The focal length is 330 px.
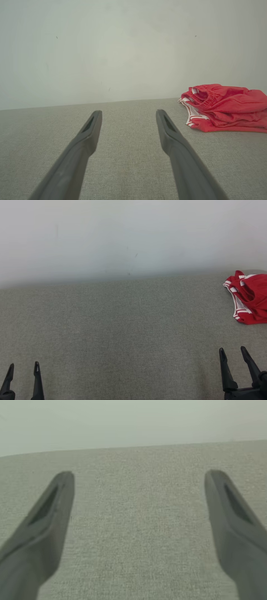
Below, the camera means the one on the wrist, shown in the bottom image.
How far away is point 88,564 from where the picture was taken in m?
0.29

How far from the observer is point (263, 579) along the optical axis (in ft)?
0.27

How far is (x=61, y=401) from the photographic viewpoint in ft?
2.04

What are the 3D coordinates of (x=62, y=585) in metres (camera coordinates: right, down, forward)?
(-0.058, 0.069, 0.272)

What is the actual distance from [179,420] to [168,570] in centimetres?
42.5

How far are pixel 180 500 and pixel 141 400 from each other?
33.0 cm

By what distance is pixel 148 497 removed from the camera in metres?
0.36

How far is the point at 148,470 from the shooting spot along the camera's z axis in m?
0.41

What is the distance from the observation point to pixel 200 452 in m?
0.45

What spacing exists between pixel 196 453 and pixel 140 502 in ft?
0.45

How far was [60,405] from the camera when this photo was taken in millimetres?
627

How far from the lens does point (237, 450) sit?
17.41 inches

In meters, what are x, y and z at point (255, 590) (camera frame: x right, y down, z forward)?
(0.031, 0.022, 0.083)

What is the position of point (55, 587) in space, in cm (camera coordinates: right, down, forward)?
(-6.3, 7.1, 27.0)

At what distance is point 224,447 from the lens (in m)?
0.46

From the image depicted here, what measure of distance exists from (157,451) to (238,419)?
0.26m

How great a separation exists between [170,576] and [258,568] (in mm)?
191
